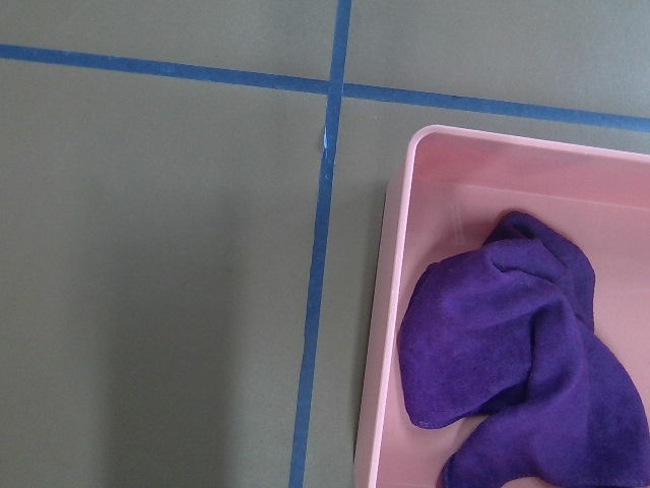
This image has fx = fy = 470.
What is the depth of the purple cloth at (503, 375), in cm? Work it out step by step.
True size ≈ 14.5 cm
Edge pixels: (407, 412), (600, 340)
Size in pixels = √((600 - 407)² + (412 - 340)²) = 206 px
Depth = focal length · true size / size in pixels = 470 · 14.5 / 206 = 33.1 cm
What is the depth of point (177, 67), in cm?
33.5
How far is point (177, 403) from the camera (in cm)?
33.1
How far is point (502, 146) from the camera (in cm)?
25.1
